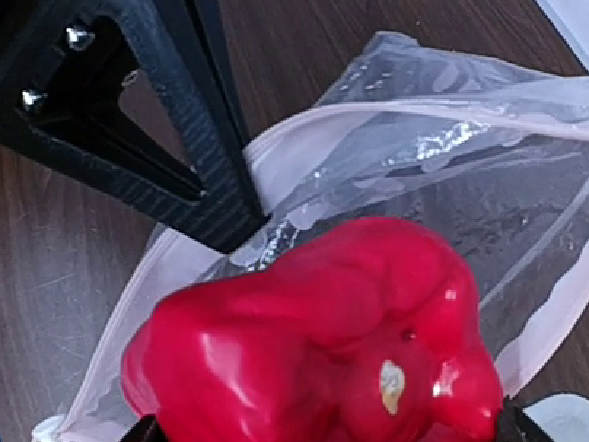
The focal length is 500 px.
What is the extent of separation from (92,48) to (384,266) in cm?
8.1

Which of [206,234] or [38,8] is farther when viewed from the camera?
[206,234]

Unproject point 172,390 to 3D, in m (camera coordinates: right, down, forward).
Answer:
(-0.020, 0.028, 0.078)

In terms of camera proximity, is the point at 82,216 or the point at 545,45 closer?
the point at 82,216

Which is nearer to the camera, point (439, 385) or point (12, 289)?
point (439, 385)

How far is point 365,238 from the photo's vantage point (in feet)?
0.301

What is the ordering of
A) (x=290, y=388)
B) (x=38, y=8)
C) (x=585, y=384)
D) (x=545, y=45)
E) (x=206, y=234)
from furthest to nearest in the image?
(x=545, y=45)
(x=585, y=384)
(x=206, y=234)
(x=38, y=8)
(x=290, y=388)

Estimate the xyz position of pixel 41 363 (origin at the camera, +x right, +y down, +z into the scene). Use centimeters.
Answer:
(-21.2, 12.2, 36.9)

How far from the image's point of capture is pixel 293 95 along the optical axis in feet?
1.553

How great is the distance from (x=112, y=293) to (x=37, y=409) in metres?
0.121

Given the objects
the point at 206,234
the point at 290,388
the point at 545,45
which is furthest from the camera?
the point at 545,45

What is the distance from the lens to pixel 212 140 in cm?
10.7

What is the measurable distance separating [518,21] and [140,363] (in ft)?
1.980

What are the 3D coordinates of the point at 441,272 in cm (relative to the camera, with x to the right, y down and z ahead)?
(2.8, 1.0, 9.3)

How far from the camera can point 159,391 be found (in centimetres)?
8.0

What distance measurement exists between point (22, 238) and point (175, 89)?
0.382 metres

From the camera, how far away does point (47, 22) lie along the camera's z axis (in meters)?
0.095

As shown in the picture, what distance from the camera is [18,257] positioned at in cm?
40.1

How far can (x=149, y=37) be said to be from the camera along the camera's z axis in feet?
0.315

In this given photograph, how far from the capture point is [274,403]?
0.068m

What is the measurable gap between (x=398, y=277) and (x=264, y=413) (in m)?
0.036

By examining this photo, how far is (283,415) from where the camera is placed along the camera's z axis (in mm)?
68

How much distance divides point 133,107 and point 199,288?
418 millimetres
